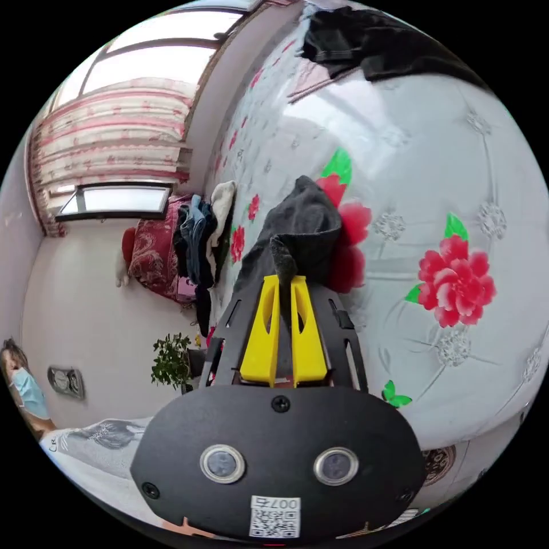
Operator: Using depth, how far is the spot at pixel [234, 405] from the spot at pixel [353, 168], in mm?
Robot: 256 mm
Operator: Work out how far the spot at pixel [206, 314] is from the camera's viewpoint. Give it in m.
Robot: 1.022 m
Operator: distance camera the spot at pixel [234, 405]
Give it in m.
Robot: 0.044 m
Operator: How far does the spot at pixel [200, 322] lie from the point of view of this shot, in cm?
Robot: 109.0 cm
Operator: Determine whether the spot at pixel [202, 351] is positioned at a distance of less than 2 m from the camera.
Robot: yes
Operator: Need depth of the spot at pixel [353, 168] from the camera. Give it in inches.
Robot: 6.7 in
